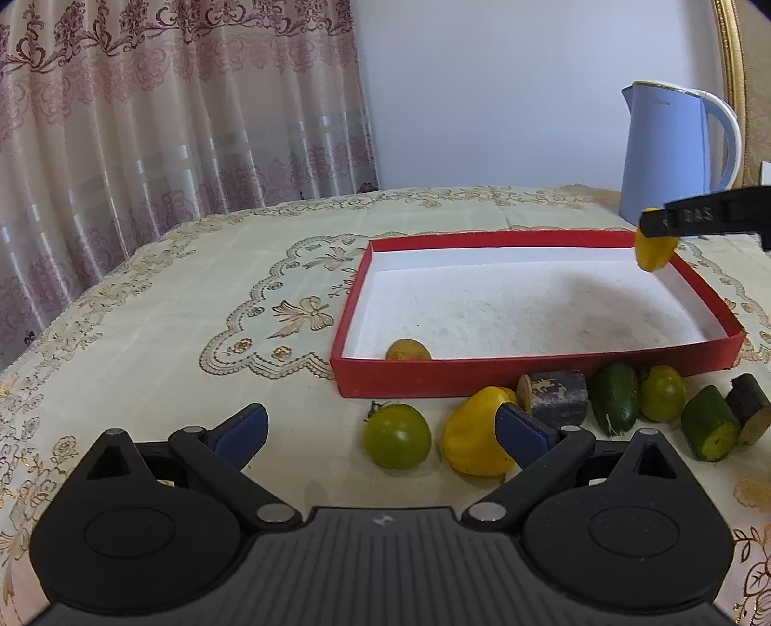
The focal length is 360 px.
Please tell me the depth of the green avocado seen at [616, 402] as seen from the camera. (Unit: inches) 6.6 inches
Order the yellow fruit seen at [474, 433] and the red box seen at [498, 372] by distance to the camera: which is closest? the yellow fruit
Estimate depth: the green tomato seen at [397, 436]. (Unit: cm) 17.1 centimeters
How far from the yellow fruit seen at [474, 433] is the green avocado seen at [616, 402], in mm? 88 millimeters
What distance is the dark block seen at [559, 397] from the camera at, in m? 0.170 meters
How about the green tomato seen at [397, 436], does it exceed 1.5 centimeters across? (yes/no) yes
